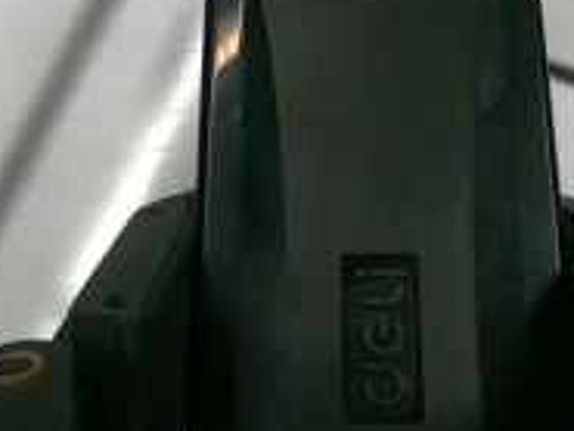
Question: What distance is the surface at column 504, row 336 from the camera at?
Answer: 3 inches

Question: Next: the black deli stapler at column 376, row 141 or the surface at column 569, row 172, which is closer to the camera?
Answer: the black deli stapler at column 376, row 141

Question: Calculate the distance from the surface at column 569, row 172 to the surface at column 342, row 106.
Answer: 2 inches

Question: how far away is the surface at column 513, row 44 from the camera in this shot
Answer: 3 inches

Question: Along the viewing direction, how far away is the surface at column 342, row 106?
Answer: 3 inches

